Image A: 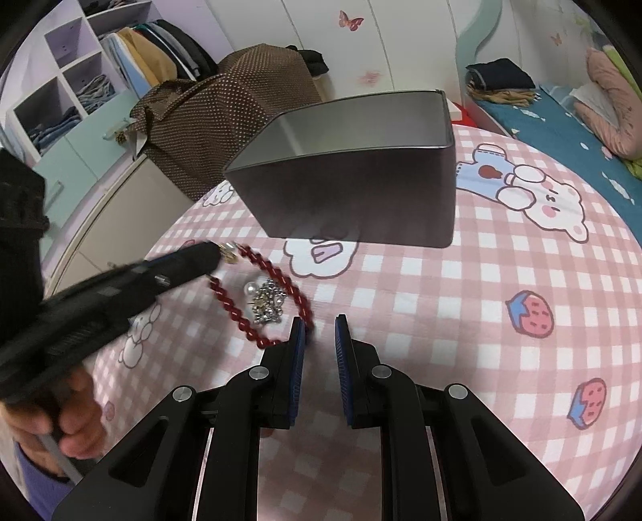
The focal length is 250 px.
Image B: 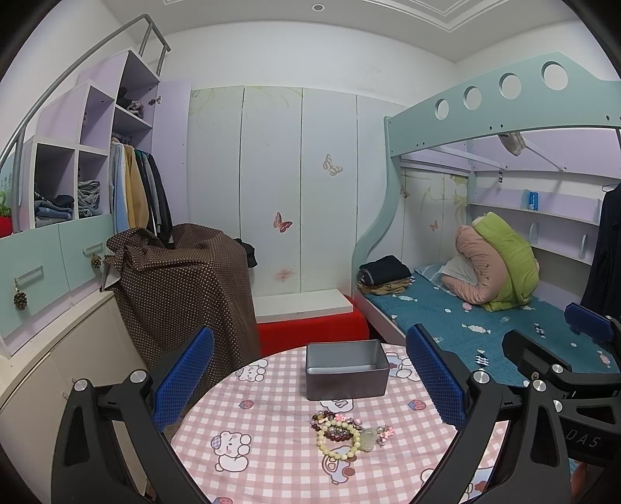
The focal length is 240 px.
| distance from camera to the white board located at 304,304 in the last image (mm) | 1529 |
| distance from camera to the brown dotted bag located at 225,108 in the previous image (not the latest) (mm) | 549 |
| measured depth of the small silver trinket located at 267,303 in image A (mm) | 160 |
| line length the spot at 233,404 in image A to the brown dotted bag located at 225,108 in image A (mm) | 717 |
